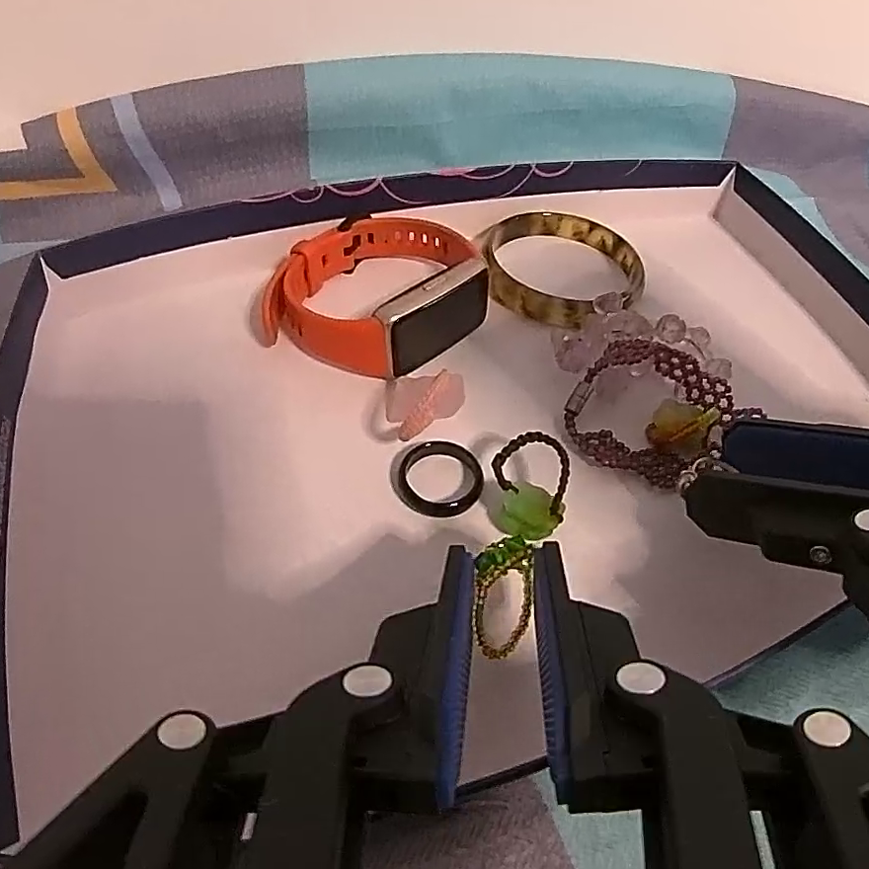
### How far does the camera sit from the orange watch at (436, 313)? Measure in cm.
17.5 cm from the camera.

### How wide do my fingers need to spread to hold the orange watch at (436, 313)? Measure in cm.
Approximately 6.8 cm.

